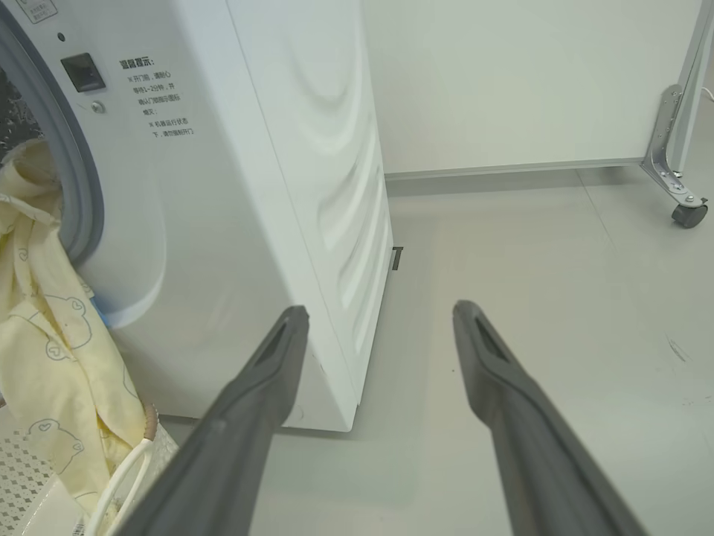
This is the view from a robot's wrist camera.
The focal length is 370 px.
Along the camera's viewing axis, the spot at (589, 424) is 43 centimeters out.
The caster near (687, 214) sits 63 centimeters from the camera.
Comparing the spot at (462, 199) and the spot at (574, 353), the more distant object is the spot at (462, 199).
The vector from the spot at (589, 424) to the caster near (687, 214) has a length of 48 centimeters.
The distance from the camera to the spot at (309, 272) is 34 centimeters.
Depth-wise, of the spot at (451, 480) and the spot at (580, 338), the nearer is the spot at (451, 480).
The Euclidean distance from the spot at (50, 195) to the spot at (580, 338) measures 67 centimeters.
